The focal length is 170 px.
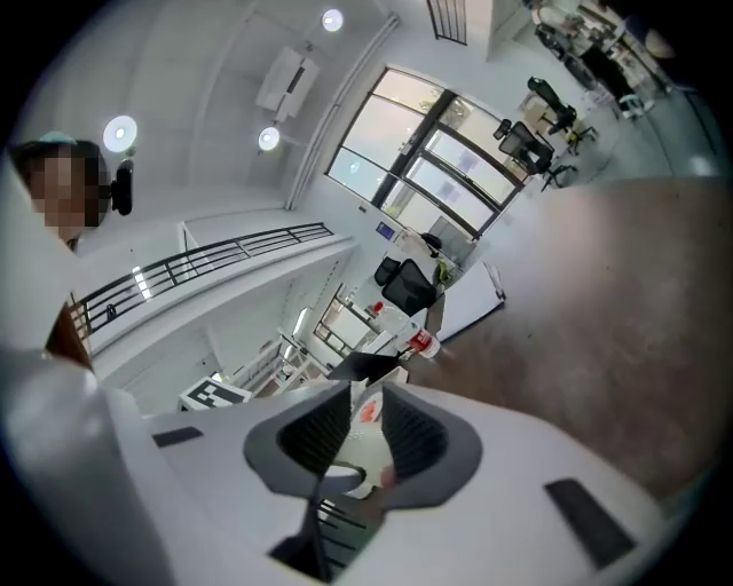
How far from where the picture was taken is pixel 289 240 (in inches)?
134.14

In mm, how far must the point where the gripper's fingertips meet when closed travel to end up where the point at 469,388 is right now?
273

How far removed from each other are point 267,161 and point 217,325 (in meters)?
4.267

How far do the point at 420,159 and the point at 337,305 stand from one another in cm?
458.0

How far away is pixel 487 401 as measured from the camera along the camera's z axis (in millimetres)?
212

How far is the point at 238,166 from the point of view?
293.5 centimetres

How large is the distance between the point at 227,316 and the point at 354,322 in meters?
3.719

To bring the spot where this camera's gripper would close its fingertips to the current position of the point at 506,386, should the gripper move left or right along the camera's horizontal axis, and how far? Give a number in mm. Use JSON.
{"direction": "right", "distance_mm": 213}

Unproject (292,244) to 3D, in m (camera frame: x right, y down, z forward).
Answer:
(-1.605, -1.106, 3.387)

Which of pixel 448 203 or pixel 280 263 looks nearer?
pixel 280 263

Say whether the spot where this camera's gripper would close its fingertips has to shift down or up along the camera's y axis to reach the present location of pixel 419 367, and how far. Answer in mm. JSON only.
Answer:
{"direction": "down", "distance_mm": 162}

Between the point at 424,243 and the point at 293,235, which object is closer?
the point at 424,243

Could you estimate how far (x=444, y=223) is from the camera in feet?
11.205

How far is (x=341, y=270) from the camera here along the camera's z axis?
4827mm

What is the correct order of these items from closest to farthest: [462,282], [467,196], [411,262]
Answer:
[462,282], [411,262], [467,196]

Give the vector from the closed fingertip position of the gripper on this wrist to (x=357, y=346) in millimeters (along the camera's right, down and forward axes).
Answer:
(-353, 1613, 5540)

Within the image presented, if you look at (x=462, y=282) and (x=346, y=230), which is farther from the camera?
(x=346, y=230)

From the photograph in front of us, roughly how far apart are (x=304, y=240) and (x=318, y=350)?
4.043 meters

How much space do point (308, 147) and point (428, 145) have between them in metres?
2.854

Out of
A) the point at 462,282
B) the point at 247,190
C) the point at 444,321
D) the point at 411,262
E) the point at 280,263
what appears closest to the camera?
the point at 444,321

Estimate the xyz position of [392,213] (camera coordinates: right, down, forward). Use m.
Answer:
(0.572, -2.021, 3.922)

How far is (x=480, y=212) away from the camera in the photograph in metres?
3.164

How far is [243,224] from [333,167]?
2.755 meters

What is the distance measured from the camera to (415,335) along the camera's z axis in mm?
462

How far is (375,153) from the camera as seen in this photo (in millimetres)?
3454

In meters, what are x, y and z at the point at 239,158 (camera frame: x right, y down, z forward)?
(-2.997, -3.224, 2.807)

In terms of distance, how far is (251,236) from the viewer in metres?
2.875
